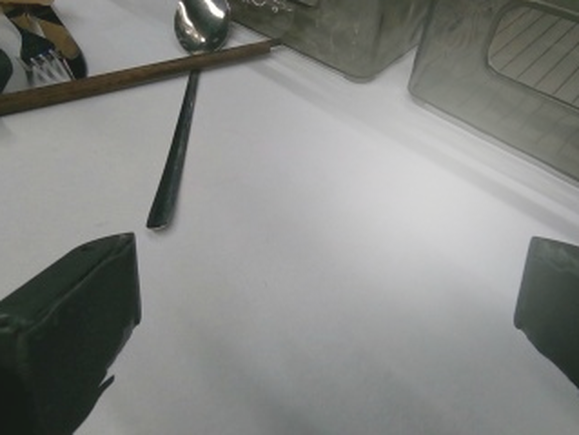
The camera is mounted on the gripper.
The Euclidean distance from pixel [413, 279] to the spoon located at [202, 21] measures 8.1 in.
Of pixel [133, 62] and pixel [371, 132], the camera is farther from pixel [133, 62].
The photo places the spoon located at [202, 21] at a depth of 9.8 in.
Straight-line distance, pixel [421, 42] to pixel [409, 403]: 6.3 in.
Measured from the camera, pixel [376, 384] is 4.9 in away.
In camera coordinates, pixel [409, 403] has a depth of 4.8 in.
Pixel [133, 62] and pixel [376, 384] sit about 9.0 in from each other.
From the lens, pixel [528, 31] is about 9.8 in away.
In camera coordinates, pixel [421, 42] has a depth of 7.5 in.
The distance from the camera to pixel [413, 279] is 5.8 in.
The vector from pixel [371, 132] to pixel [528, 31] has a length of 5.6 in.
